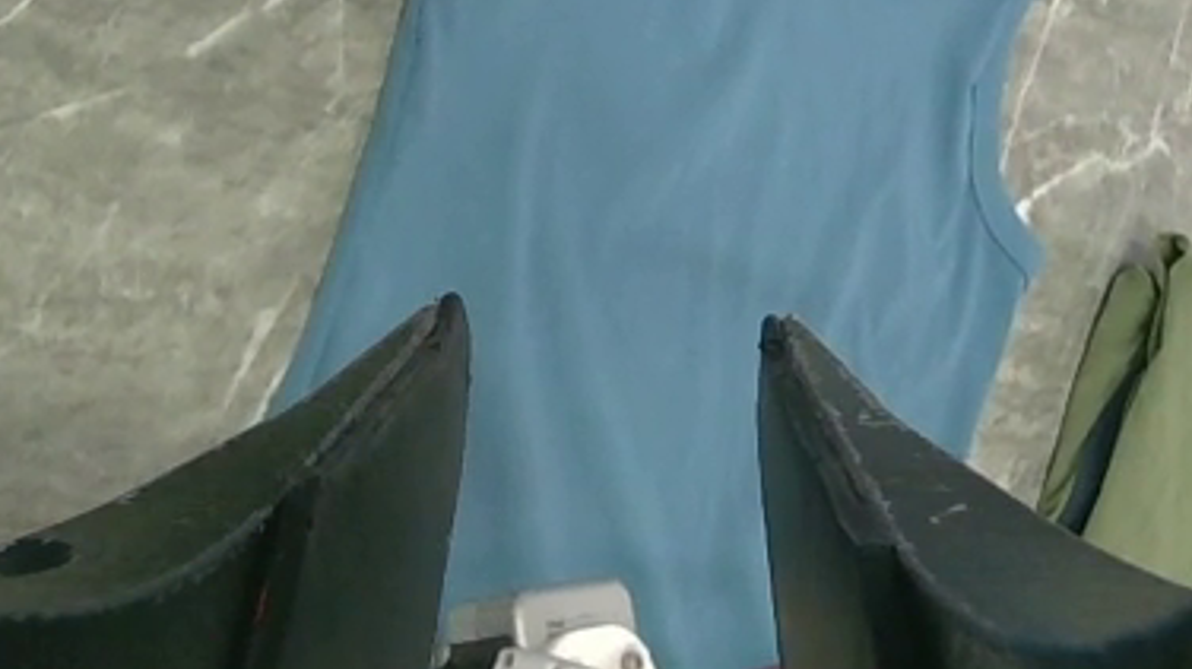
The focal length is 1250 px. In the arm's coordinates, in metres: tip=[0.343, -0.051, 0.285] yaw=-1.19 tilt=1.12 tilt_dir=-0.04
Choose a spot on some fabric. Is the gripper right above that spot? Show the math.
Fabric: at (689, 106)
Going straight down, the gripper lands at: (52, 306)
Gap right in the image ≈ 0.235 m
Gap up in the image ≈ 0.082 m
Image right, in the arm's axes = (cos(yaw), sin(yaw)) = (cos(-1.19), sin(-1.19)) = (0.372, -0.928)
Image up, in the arm's axes = (-sin(yaw), cos(yaw)) = (0.928, 0.372)
Move = gap right × image right + gap up × image up = 0.235 × (0.372, -0.928) + 0.082 × (0.928, 0.372) = (0.164, -0.188) m
Goal = tip + move = (0.343, -0.051) + (0.164, -0.188) = (0.507, -0.239) m
Length of the move = √(0.164² + (-0.188)²) = 0.249 m
Lined up (within 0.02 m)? 0.249 ≥ 0.02, so no
